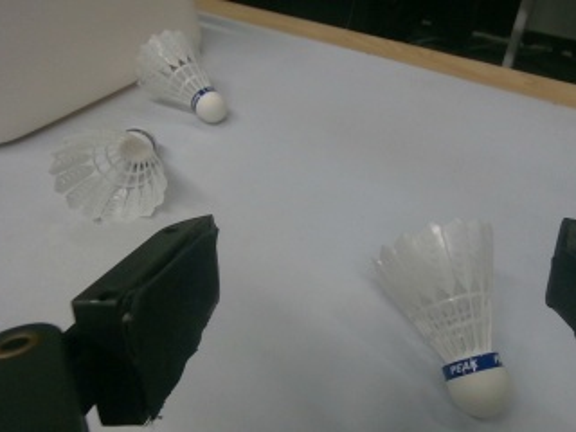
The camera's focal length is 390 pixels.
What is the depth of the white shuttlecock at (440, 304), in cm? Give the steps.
True size ≈ 7.6 cm
Edge pixels: (431, 225), (452, 398)
Size in pixels = √((452 − 431)² + (398 − 225)²) = 174 px
Distance = focal length × true size / size in pixels = 390 × 7.6 / 174 = 17.0 cm
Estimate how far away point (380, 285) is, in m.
0.224
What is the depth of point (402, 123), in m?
0.342
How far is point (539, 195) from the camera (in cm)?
28.0
